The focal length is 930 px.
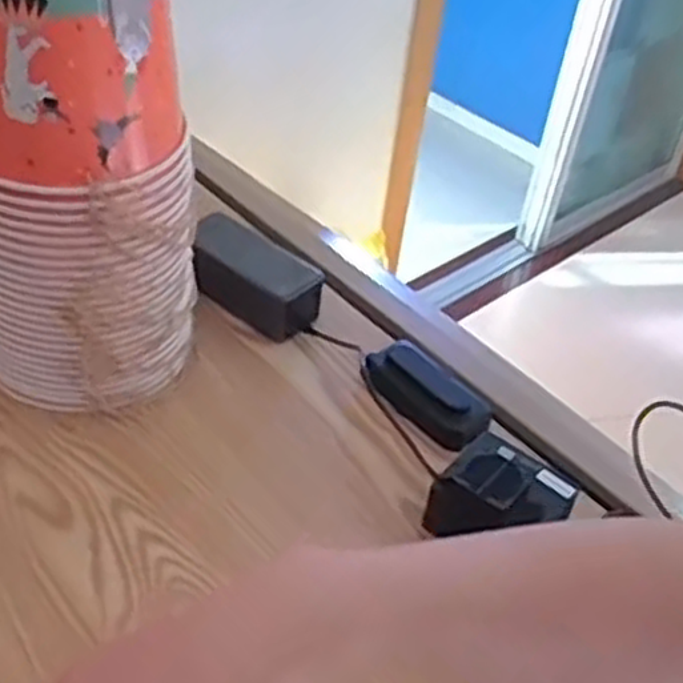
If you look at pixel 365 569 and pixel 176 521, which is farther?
pixel 176 521

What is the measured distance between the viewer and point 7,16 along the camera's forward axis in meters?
0.501

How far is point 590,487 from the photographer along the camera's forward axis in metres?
0.702

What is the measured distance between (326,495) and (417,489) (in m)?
0.068

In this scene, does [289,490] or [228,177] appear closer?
[289,490]

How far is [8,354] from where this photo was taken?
663 millimetres

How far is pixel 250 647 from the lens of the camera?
0.324 metres

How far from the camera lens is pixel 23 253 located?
0.599 m

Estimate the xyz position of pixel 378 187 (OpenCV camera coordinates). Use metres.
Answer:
(0.058, -0.247, 1.491)

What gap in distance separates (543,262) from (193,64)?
1.203 metres

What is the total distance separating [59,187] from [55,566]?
0.241m

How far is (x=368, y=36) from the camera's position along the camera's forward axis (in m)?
1.424

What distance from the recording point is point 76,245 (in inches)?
23.27

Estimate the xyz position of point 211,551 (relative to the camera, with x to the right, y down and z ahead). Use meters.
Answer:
(-0.085, 0.137, 0.604)

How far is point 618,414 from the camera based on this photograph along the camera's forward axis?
2110 millimetres

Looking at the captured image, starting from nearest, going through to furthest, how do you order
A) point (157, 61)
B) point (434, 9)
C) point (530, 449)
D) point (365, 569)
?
point (365, 569) < point (157, 61) < point (530, 449) < point (434, 9)

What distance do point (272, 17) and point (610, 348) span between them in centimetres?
109.6

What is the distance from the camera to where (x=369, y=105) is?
1455mm

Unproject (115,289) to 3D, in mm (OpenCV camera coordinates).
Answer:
(-152, -35, 617)

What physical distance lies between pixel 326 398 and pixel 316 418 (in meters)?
0.024

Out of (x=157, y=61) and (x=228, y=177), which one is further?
(x=228, y=177)

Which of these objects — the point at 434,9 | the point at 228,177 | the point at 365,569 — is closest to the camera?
the point at 365,569

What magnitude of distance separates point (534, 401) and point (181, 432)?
0.287 metres
